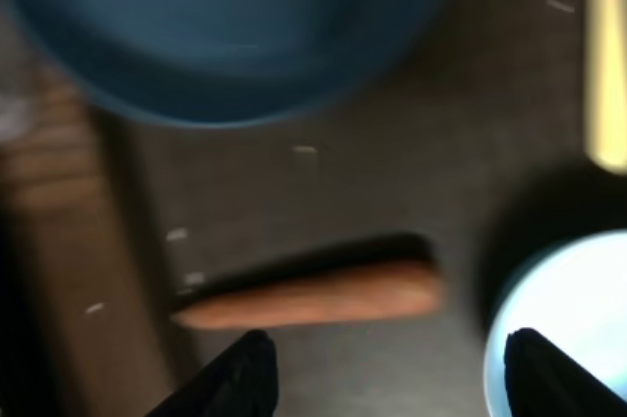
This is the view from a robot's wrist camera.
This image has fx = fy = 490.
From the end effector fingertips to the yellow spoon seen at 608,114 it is 19 cm.
